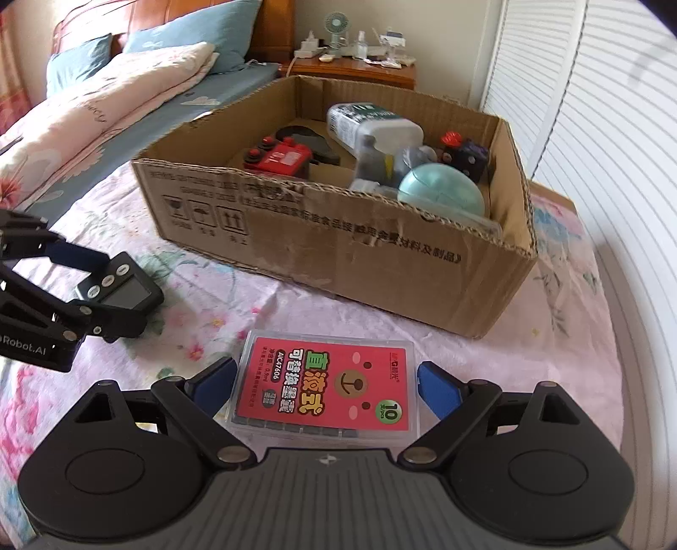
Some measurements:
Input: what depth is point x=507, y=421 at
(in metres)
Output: Depth: 0.075 meters.
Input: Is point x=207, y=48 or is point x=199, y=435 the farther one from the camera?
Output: Point x=207, y=48 is more distant.
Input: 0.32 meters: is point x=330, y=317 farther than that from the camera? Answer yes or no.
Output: No.
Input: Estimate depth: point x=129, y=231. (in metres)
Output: 0.238 meters, roughly.
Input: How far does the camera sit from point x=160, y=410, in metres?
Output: Looks like 0.073 meters.
